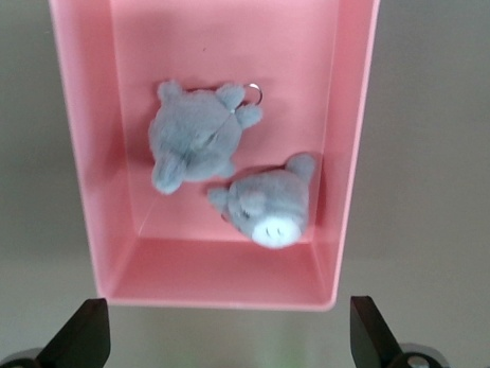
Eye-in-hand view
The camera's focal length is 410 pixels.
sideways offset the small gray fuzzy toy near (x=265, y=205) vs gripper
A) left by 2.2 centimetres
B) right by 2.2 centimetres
B) right by 2.2 centimetres
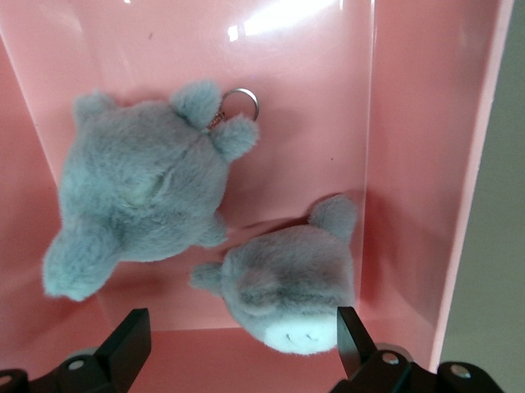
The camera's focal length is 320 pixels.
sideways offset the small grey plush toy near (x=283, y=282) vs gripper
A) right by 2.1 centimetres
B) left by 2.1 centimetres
A) right by 2.1 centimetres
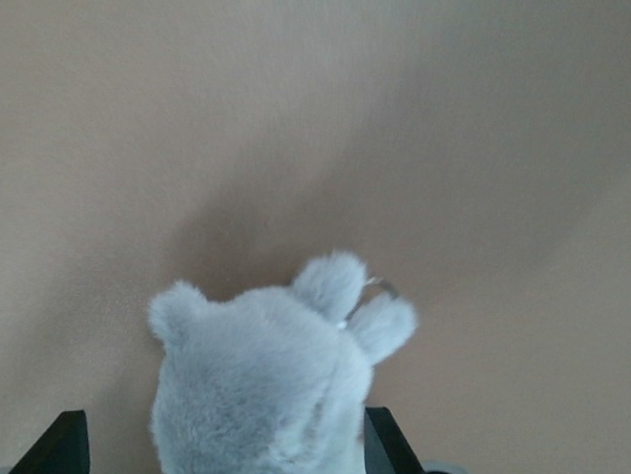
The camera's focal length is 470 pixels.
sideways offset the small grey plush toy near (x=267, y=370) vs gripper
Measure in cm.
Right by 1.4 centimetres.
